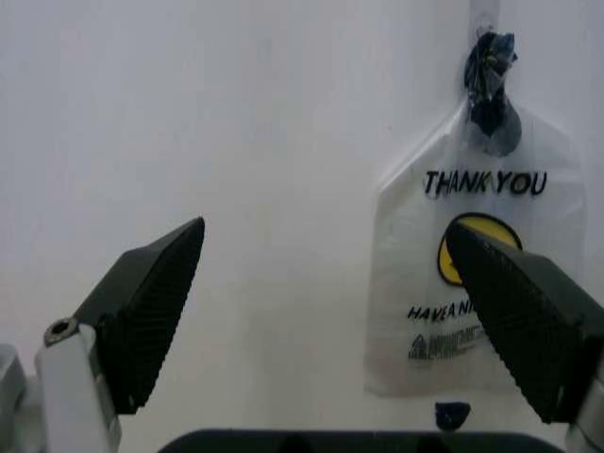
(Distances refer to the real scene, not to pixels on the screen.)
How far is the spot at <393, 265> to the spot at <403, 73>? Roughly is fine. 20 cm
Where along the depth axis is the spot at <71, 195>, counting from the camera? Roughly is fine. 40 cm
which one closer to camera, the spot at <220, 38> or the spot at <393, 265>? the spot at <220, 38>
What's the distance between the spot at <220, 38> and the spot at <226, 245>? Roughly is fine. 20 cm
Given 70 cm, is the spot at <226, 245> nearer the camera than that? yes
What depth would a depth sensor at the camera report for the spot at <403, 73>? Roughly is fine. 41 cm
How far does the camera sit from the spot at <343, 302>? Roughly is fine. 47 cm
